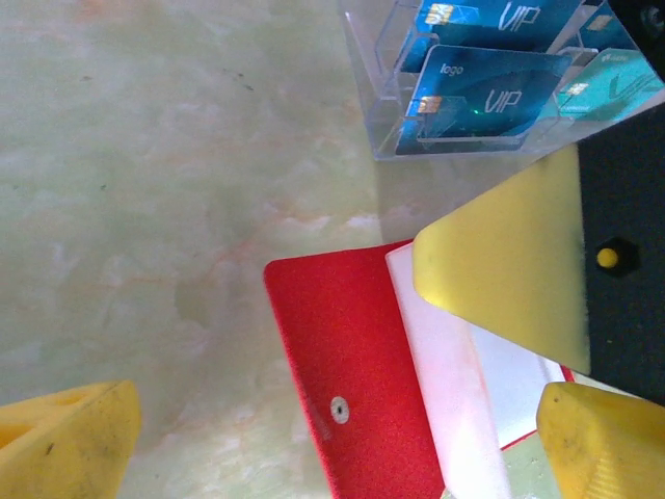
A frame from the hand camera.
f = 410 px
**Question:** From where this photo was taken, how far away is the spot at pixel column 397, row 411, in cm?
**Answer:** About 15.6 centimeters

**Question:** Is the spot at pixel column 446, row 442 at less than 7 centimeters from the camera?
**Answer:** Nope

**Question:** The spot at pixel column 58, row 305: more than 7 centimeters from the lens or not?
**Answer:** Yep

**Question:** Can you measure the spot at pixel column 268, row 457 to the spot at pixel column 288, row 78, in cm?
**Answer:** About 16.9 centimeters

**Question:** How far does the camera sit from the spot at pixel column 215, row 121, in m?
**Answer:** About 0.181 meters

